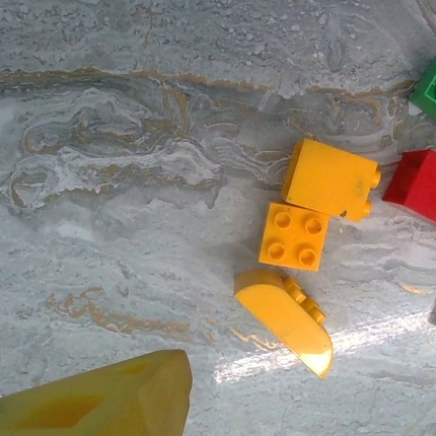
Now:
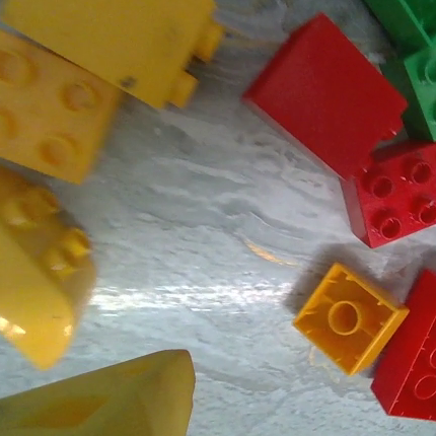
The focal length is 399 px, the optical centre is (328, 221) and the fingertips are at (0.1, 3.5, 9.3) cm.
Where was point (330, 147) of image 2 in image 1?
out of view
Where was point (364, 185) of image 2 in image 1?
out of view
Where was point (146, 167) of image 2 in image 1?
[338, 253]
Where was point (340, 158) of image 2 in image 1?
out of view
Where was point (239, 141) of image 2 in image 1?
[385, 224]
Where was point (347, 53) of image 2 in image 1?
out of view
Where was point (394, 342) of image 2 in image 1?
out of view
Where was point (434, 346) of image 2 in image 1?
out of view
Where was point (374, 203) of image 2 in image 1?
out of view
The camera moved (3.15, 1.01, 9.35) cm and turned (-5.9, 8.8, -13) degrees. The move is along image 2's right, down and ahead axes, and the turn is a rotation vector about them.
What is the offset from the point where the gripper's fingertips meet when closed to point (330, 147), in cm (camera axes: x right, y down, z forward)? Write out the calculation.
Match in image 1: out of view, so can't triangulate
Estimated depth ~ 12.2 cm
Right of the camera = (x - centre x) * depth / focal length = (330 - 328) * 12.2 / 399 = 0.1 cm
Down from the camera = (y - centre y) * depth / focal length = (147 - 221) * 12.2 / 399 = -2.3 cm
From the fingertips = (right, down, depth) - fingertips = (0.1, -2.3, 12.2) - (0.1, 3.5, 9.3) = (0.0, -5.8, 2.9) cm
Would closing now pinch that exact spot? no
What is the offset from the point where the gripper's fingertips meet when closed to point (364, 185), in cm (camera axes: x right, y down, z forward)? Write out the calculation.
Match in image 1: out of view, so can't triangulate
Estimated depth ~ 14.2 cm
Right of the camera = (x - centre x) * depth / focal length = (364 - 328) * 14.2 / 399 = 1.3 cm
Down from the camera = (y - centre y) * depth / focal length = (185 - 221) * 14.2 / 399 = -1.3 cm
From the fingertips = (right, down, depth) - fingertips = (1.3, -1.3, 14.2) - (0.1, 3.5, 9.3) = (1.2, -4.8, 4.9) cm
Would closing now pinch that exact spot? no
